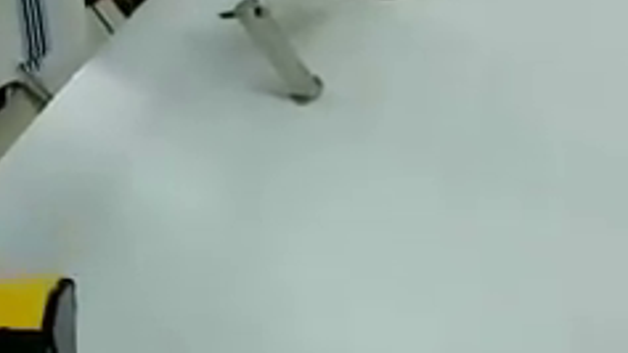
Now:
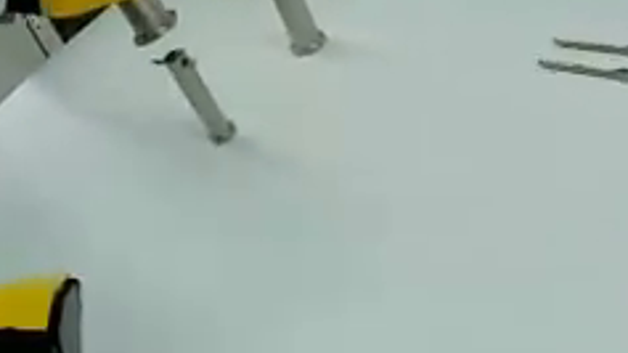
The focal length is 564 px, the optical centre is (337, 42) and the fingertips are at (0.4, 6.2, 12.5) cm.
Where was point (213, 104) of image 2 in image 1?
[294, 58]
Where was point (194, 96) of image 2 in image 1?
[272, 51]
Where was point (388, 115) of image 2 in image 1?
[499, 52]
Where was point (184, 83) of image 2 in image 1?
[259, 36]
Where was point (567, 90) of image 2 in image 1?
out of view
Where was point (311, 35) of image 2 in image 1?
out of view
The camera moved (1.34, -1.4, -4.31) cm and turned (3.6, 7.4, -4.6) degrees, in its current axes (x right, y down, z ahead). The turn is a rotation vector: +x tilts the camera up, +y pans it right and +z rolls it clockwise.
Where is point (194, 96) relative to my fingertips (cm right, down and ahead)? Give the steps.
Same point in image 1: (272, 51)
Lens distortion: too large to triangulate
Depth ≈ 31.8 cm
Right of the camera ≈ -8.2 cm
Down from the camera ≈ 3.2 cm
From the fingertips = (right, down, depth) - fingertips = (-8.2, 3.2, 31.8) - (0.4, 6.2, 12.5) = (-8.6, -3.0, 19.3) cm
Is that point where the fingertips would close? no
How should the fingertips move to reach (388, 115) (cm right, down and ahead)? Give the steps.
Same point in image 1: (499, 52)
Lens distortion: too large to triangulate
Depth ≈ 30.4 cm
Right of the camera = (x - centre x) · depth / focal length = (388 - 337) · 30.4 / 564 = 2.7 cm
Down from the camera = (y - centre y) · depth / focal length = (115 - 42) · 30.4 / 564 = 3.9 cm
From the fingertips = (right, down, depth) - fingertips = (2.7, 3.9, 30.4) - (0.4, 6.2, 12.5) = (2.3, -2.3, 17.9) cm
Is that point where the fingertips would close? no
